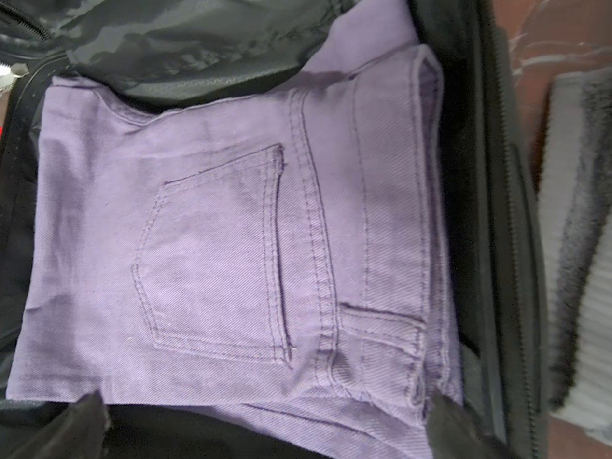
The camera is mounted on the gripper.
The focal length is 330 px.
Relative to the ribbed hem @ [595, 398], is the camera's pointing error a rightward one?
no
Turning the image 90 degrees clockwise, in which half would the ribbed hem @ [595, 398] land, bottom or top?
bottom
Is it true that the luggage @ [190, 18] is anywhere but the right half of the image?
yes
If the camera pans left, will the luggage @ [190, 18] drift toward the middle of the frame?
yes
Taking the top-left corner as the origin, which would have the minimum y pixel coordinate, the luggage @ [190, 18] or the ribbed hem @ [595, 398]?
the luggage
